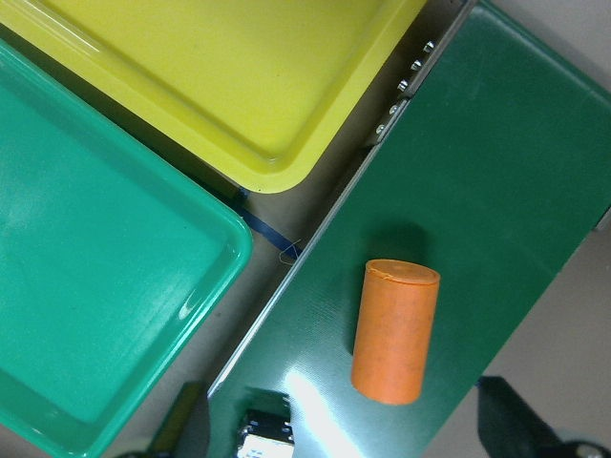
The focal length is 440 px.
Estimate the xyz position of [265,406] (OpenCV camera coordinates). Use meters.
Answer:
(-0.029, 0.123, 0.307)

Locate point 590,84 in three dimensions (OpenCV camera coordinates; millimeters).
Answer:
(178, -91, 277)

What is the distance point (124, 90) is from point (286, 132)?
0.118 m

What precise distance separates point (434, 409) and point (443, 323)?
6.2cm

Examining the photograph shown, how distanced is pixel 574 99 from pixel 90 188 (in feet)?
1.138

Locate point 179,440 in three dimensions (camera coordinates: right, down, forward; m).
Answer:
(-0.033, 0.054, 0.114)

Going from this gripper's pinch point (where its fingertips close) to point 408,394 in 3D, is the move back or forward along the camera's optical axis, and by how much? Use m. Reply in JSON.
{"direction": "forward", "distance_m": 0.117}

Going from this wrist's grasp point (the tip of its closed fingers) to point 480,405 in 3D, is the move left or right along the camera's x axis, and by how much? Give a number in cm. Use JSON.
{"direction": "right", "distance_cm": 4.4}

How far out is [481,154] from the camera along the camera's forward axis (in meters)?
0.283

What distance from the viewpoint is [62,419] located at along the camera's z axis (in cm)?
37.0

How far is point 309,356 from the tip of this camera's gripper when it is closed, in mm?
146

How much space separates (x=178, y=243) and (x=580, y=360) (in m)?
0.354

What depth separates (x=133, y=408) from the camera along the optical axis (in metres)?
0.350

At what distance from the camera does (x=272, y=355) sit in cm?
30.2

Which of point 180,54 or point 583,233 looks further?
point 180,54

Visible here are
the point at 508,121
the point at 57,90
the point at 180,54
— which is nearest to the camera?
the point at 508,121

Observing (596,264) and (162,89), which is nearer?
(162,89)

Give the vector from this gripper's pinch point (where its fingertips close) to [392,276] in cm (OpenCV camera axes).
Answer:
(4.0, -2.9, 10.8)

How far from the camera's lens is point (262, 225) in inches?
14.01

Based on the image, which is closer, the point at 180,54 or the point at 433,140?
the point at 433,140

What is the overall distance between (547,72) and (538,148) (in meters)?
0.047

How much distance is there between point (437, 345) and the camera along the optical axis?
0.303 meters

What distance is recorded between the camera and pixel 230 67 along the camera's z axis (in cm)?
33.4

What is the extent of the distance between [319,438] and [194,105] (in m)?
0.260

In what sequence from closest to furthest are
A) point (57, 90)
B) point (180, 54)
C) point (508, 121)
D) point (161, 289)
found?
point (508, 121)
point (57, 90)
point (180, 54)
point (161, 289)

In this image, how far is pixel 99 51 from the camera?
32.3cm

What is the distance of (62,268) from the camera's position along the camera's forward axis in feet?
1.163
